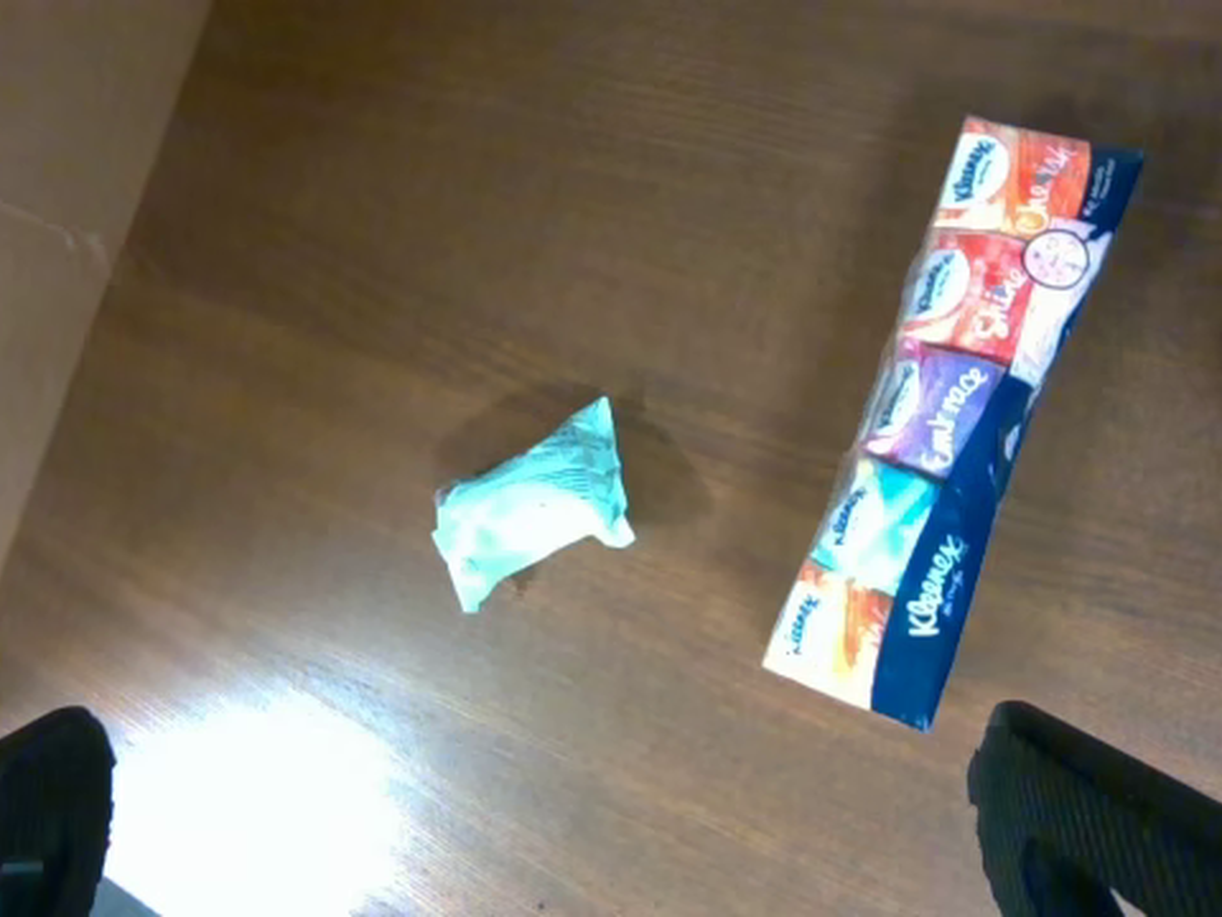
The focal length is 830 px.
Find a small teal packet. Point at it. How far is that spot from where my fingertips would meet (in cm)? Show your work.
Where the fingertips would meet: at (566, 753), depth ≈ 9.5 cm
Small teal packet: at (518, 510), depth ≈ 43.2 cm
Forward = object depth - fingertip depth = 43.2 - 9.5 = 33.7 cm
Right of the fingertips ≈ -2.9 cm
Down from the fingertips ≈ -0.7 cm
Straight-line distance = √(forward² + right² + down²) = √(33.7² + (-2.9)² + (-0.7)²) = 33.8 cm
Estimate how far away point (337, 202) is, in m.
0.544
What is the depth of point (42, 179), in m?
0.537
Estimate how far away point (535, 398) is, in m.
0.481
